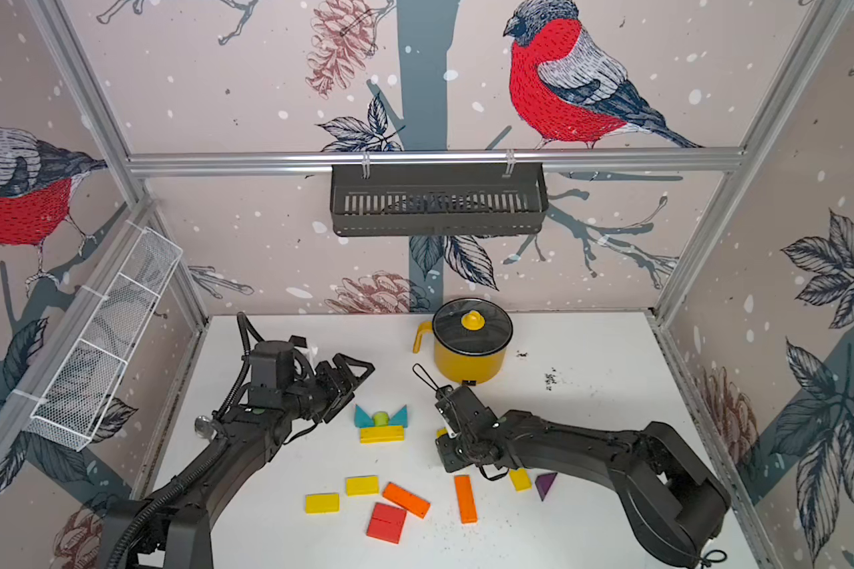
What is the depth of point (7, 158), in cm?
70.3
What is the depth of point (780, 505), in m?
0.877
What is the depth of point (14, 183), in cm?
71.6
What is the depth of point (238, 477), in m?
0.570
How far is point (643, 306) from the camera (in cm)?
125.3
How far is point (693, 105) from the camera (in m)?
0.884
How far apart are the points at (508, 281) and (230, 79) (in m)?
0.730
